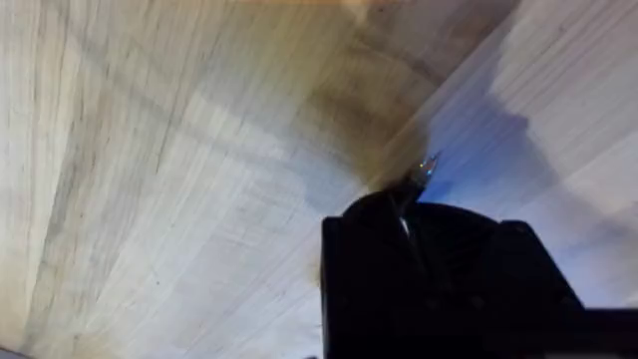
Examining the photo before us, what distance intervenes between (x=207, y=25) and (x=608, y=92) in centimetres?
17.7

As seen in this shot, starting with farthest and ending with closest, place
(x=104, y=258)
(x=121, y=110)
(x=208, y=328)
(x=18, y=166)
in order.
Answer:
(x=208, y=328) → (x=104, y=258) → (x=18, y=166) → (x=121, y=110)

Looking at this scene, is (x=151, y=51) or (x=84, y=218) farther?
(x=84, y=218)

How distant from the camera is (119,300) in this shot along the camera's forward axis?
0.958 feet

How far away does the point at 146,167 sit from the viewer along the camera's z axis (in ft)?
0.66

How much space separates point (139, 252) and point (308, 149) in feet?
0.49

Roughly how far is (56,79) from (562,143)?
0.807 feet

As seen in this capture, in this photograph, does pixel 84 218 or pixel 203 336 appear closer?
pixel 84 218

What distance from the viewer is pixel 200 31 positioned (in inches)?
6.07

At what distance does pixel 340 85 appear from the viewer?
0.17 meters

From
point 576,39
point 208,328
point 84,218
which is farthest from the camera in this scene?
point 208,328

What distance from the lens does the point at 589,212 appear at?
20.6 centimetres

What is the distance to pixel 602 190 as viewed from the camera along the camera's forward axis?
195 mm

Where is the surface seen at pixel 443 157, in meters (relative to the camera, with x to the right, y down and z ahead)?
(0.065, -0.013, 0.187)

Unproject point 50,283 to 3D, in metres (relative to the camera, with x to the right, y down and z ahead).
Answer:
(-0.206, 0.078, 0.282)

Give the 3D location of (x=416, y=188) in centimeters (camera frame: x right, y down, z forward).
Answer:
(5.5, 0.3, 20.0)

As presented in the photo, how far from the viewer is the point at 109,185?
0.21m

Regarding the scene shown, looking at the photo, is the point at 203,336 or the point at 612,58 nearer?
the point at 612,58

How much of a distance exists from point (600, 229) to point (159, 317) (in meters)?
0.32

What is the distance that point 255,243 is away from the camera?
0.24 m

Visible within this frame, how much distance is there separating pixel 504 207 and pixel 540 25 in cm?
10.0

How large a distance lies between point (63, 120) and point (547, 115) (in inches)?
9.37

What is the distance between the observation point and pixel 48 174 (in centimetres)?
20.9
